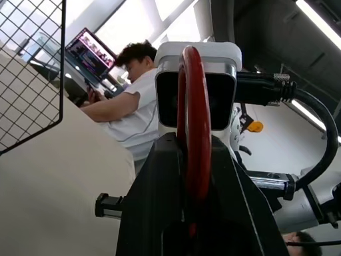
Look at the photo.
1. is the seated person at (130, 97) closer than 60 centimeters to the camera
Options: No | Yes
No
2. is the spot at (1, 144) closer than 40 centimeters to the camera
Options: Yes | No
Yes
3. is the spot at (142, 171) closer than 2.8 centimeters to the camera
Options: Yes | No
No
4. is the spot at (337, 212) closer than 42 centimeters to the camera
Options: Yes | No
Yes
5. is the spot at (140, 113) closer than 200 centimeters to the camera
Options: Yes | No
Yes
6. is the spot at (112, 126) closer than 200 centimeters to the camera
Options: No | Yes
Yes
